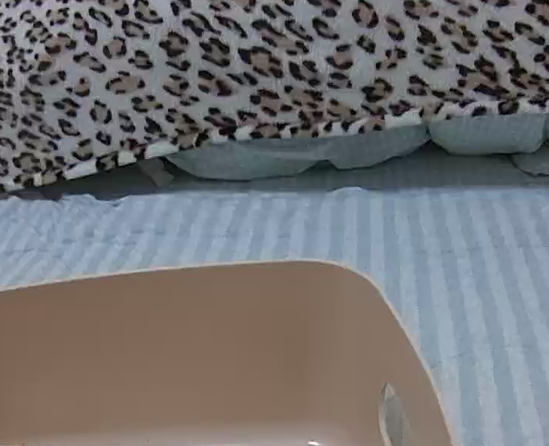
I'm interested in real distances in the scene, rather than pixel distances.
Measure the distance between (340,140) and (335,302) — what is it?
1.234 feet

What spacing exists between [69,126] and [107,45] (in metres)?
0.104

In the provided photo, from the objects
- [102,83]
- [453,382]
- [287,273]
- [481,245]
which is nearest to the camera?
[287,273]

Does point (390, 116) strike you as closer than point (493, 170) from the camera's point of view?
Yes

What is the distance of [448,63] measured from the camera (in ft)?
1.784

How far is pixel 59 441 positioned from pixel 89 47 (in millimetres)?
423

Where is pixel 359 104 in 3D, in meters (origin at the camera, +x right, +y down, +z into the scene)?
(0.086, -0.122, 0.573)

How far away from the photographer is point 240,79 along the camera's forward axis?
572 mm

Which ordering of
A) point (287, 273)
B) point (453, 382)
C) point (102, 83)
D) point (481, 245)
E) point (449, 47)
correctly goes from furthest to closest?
1. point (102, 83)
2. point (449, 47)
3. point (481, 245)
4. point (453, 382)
5. point (287, 273)

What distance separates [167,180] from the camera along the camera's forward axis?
26.06 inches

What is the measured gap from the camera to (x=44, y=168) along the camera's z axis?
0.636m

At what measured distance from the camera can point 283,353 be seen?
29.9cm

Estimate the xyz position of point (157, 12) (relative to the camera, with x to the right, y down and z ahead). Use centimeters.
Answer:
(-11.5, -22.0, 55.3)

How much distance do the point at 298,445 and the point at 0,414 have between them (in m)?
0.180

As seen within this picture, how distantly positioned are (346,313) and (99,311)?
127 mm

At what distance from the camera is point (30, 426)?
306 mm

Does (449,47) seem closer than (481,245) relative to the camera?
No

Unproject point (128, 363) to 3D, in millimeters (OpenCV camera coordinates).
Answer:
(-80, 75, 297)

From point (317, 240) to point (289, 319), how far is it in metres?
0.230

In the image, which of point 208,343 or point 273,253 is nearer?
point 208,343

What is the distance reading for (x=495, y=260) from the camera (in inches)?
18.38

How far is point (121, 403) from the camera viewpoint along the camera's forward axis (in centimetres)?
30.5

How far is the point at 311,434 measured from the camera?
308 mm
